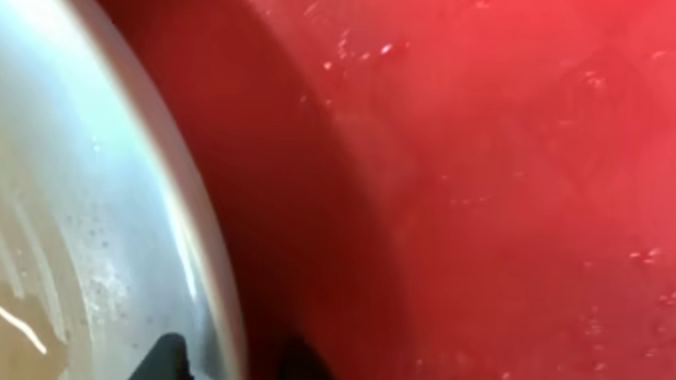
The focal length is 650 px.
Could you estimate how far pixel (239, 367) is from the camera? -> 9 cm
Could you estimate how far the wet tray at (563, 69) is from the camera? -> 7 cm
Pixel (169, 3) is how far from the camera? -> 8 cm
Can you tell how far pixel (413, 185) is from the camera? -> 8 cm
